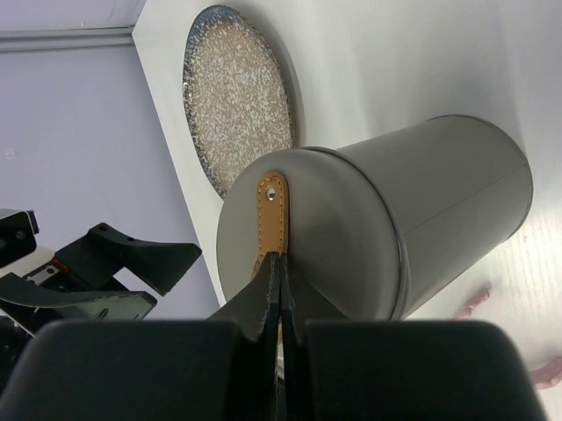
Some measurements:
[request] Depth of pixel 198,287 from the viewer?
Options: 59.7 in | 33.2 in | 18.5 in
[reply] 33.2 in
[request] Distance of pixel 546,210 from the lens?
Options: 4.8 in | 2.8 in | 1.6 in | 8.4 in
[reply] 8.4 in
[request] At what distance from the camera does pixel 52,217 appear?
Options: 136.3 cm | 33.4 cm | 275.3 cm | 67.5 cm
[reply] 67.5 cm
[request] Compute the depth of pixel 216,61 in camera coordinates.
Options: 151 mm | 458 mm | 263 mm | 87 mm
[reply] 458 mm
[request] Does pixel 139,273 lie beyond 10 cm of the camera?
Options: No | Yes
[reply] Yes
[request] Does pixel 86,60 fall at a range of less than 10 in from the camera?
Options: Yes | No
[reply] No
